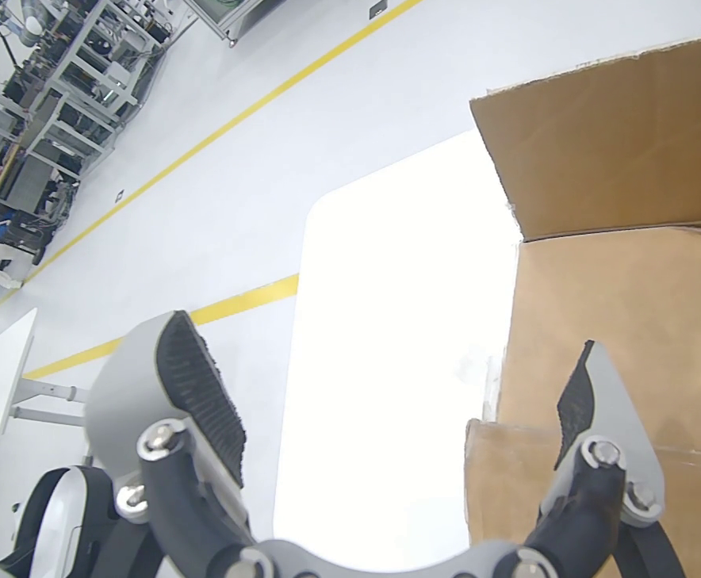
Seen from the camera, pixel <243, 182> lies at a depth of 2.31 m.
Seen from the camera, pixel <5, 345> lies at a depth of 1.71 m.
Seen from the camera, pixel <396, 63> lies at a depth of 1.86 m.
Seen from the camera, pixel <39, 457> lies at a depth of 2.61 m.
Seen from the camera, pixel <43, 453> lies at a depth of 2.59 m.
